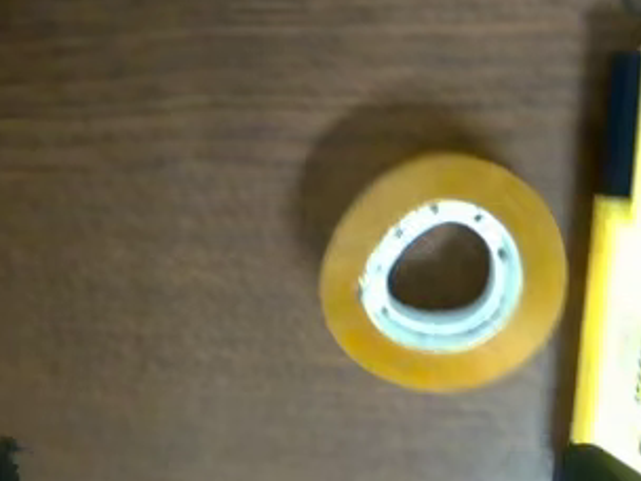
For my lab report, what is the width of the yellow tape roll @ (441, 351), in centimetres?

5.7 cm.

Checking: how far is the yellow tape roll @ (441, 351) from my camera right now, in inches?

6.4 in.

